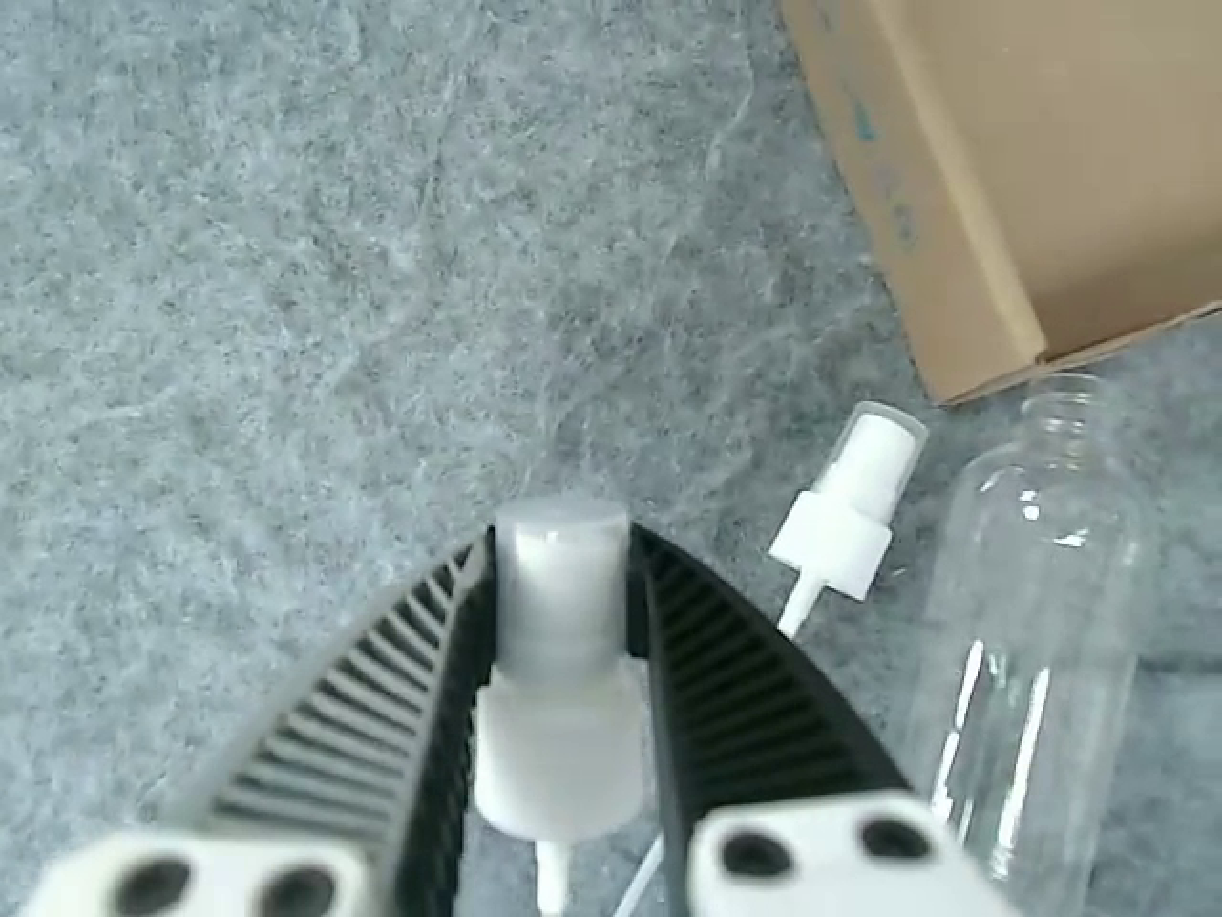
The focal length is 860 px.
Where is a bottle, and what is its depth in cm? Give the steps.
Location: (1045, 554)
Edges: (926, 618), (1136, 661)
Apparent size = √((1136 - 926)² + (661 - 618)²) = 214 px
Physical size ≈ 4.5 cm
Distance from the camera = focal length × physical size / apparent size = 860 × 4.5 / 214 = 18.1 cm
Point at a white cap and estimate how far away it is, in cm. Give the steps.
Location: (833, 535)
Edges: (814, 579), (897, 411)
Apparent size = √((897 - 814)² + (579 - 411)²) = 187 px
Physical size ≈ 4.3 cm
Distance from the camera = focal length × physical size / apparent size = 860 × 4.3 / 187 = 19.8 cm
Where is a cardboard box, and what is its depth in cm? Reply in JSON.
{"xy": [1028, 148], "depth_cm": 21.7}
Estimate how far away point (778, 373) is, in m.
0.205
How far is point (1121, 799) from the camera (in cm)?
18.6
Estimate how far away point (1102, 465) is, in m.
0.192
